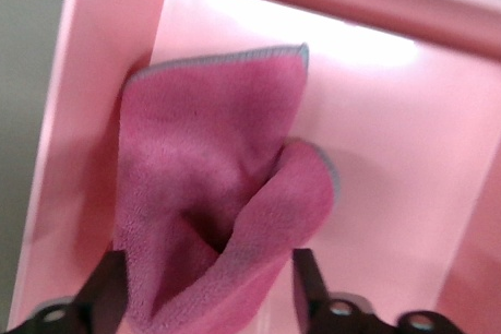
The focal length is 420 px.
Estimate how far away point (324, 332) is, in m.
0.102
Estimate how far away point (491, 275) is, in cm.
23.9
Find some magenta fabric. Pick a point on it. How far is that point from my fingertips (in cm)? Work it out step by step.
Where the fingertips would meet: pixel (210, 265), depth ≈ 16.4 cm
Magenta fabric: pixel (222, 194), depth ≈ 24.4 cm
Forward = object depth - fingertip depth = 24.4 - 16.4 = 8.0 cm
Right of the fingertips ≈ 0.1 cm
Down from the fingertips ≈ -1.2 cm
Distance = √(forward² + right² + down²) = √(8.0² + 0.1² + (-1.2)²) = 8.1 cm
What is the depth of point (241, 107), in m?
0.247
